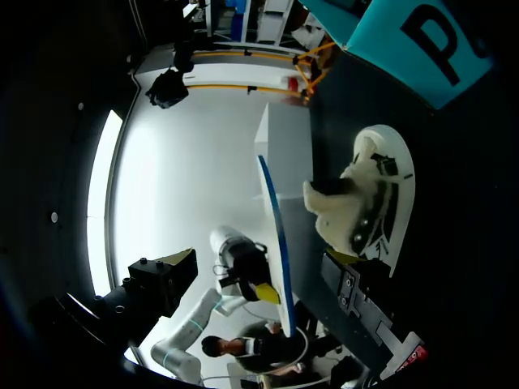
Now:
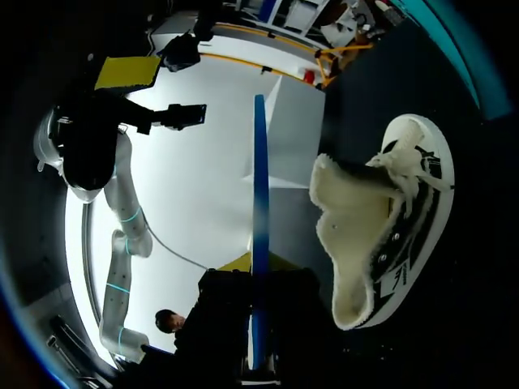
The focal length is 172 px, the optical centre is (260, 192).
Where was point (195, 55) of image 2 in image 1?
[182, 90]
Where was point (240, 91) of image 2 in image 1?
[232, 114]
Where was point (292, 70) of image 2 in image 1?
[275, 82]
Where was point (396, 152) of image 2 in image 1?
[355, 165]
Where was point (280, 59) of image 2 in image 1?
[261, 75]
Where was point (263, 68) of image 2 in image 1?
[249, 88]
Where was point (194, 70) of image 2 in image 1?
[185, 104]
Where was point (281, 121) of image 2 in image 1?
[277, 145]
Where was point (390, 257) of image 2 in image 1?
[365, 236]
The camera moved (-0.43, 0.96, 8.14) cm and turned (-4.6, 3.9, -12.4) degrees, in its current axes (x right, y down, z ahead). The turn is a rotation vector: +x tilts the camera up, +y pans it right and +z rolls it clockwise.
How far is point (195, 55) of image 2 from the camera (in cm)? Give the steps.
Same point in image 1: (182, 90)
Lens distortion: too large to triangulate
Depth by eye ≈ 96.5 cm
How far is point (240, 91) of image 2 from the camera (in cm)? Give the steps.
Same point in image 1: (232, 114)
Lens distortion: too large to triangulate
Depth by eye ≈ 163.3 cm
